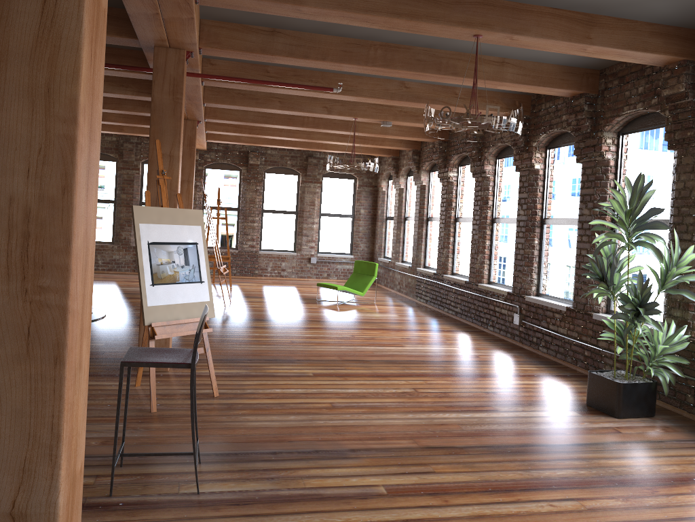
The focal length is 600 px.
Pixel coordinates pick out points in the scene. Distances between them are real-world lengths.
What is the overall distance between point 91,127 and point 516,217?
7.49m

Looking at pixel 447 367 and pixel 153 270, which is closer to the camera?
pixel 153 270

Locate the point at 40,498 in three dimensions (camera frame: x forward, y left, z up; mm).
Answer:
(1463, 747, -645)

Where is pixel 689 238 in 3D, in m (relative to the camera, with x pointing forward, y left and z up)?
(5.37, -3.06, -0.05)

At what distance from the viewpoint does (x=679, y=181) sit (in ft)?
18.1

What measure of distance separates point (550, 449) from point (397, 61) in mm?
3927

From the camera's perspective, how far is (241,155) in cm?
1491

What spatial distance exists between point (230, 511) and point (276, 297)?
340 inches

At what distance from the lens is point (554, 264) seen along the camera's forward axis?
7753 mm

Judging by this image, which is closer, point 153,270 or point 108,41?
point 153,270

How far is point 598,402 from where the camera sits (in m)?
5.31

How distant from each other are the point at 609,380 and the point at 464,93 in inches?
165

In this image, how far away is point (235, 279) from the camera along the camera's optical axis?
48.2 feet

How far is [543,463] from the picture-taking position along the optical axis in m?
4.02

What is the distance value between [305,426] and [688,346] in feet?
11.4

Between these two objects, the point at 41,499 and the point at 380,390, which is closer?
the point at 41,499

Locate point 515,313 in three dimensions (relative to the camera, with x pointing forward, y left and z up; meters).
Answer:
(8.22, -2.30, -1.10)

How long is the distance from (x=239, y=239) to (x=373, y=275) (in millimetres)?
4802

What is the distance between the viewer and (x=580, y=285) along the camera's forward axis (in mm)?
6909

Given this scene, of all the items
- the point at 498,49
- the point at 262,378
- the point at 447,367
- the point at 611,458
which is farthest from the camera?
the point at 447,367

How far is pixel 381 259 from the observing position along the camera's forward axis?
14.9 metres

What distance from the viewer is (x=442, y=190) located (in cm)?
1122

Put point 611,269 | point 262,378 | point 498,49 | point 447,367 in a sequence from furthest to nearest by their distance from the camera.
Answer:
point 447,367, point 498,49, point 262,378, point 611,269
